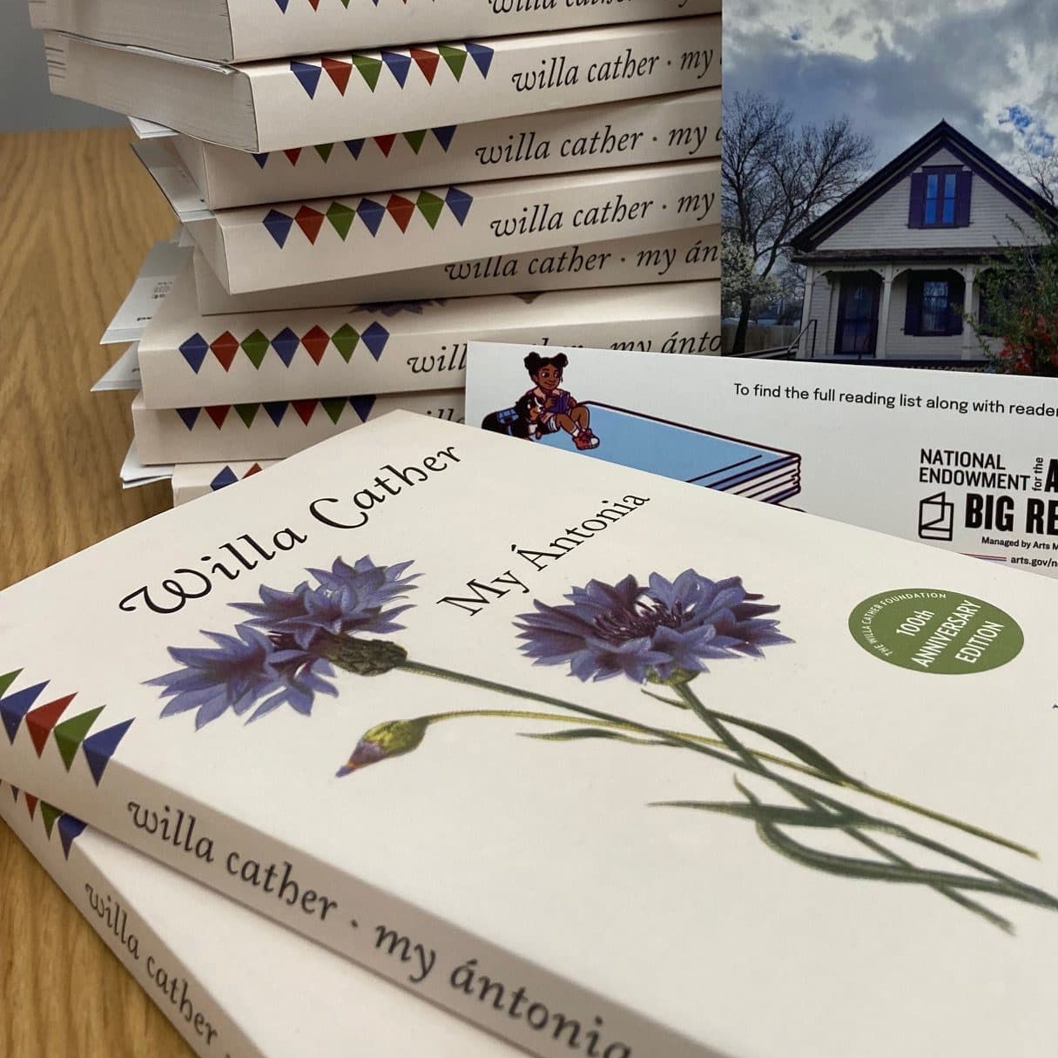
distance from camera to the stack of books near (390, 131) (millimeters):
382
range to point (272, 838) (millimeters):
271
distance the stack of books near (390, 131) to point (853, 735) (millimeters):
161
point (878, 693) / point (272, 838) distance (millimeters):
92
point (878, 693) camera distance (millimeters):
293
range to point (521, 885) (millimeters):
262
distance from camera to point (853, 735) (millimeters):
285
